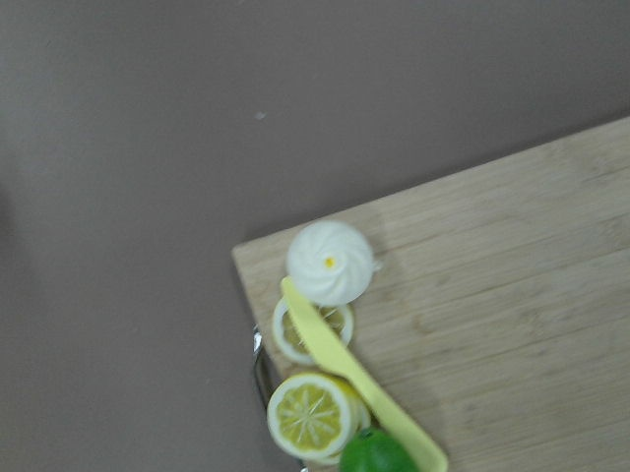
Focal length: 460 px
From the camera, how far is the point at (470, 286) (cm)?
About 32.2 centimeters.
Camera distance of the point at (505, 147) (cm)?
About 33.7 centimeters.
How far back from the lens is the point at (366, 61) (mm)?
About 349 millimeters.
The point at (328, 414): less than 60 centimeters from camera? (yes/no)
Yes.
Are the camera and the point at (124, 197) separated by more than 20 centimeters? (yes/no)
Yes.
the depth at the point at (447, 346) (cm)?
About 32.2 centimeters.
